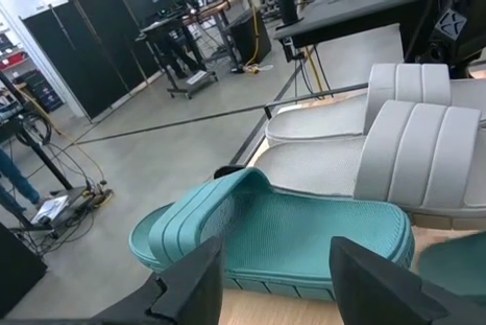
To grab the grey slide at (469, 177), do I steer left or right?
right
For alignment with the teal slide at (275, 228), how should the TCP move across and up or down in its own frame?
right: 1.3cm and down: 7.1cm
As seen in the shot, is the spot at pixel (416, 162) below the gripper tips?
no
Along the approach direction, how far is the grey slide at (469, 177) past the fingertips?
roughly 13.6cm
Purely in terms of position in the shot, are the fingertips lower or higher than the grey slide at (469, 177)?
lower
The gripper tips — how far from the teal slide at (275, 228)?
roughly 17.6cm
